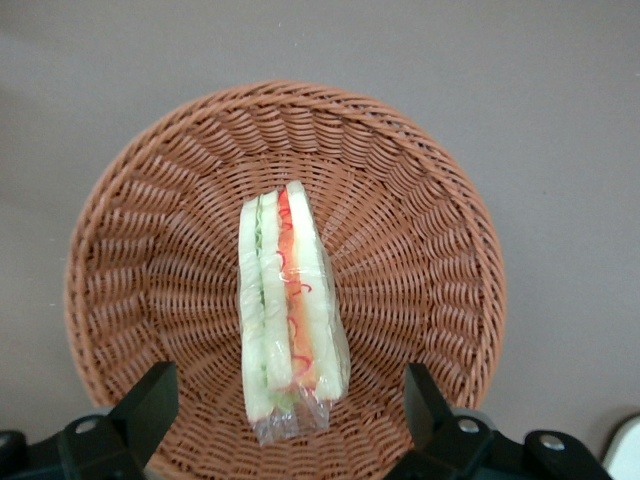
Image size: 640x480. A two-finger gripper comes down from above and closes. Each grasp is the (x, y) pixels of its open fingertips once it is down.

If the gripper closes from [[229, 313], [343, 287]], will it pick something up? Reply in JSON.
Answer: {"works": true}

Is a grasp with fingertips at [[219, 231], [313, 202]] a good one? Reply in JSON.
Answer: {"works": false, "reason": "off_balance"}

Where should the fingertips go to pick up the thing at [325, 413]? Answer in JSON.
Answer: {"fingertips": [[222, 303], [347, 278]]}

